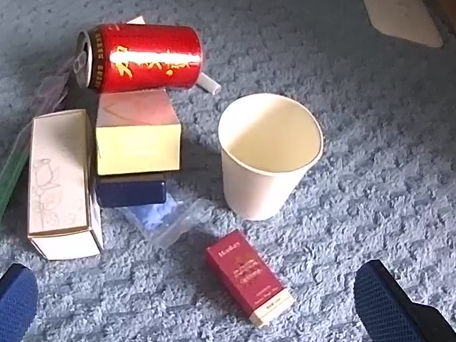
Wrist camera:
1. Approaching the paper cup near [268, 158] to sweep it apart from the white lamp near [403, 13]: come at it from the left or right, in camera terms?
right
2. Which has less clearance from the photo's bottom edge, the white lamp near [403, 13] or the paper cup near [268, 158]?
the paper cup
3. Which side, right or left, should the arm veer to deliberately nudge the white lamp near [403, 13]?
right
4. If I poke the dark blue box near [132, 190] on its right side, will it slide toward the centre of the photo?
no
